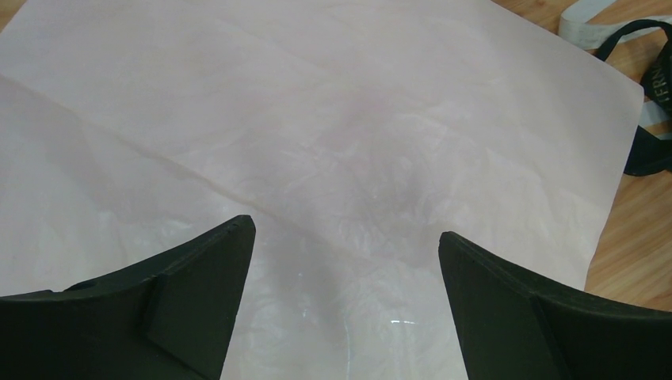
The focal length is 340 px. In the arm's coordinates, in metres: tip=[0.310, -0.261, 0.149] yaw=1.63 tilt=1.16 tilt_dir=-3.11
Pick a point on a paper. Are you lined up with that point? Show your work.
Paper: pixel (381, 123)
Going straight down, the gripper lands at: (330, 262)
Error right in the picture ≈ 0.043 m
Error up in the picture ≈ 0.124 m
Picture right, in the arm's axes = (cos(yaw), sin(yaw)) = (cos(1.63), sin(1.63)) = (-0.059, 0.998)
Picture up, in the arm's axes = (-sin(yaw), cos(yaw)) = (-0.998, -0.059)
Move = error right * picture right + error up * picture up = 0.043 * (-0.059, 0.998) + 0.124 * (-0.998, -0.059) = (-0.126, 0.036) m
Goal = tip + move = (0.310, -0.261) + (-0.126, 0.036) = (0.184, -0.225) m
Distance to move = sqrt((-0.126)^2 + 0.036^2) = 0.131 m
Lined up (within 0.02 m)? 0.131 >= 0.02, so no
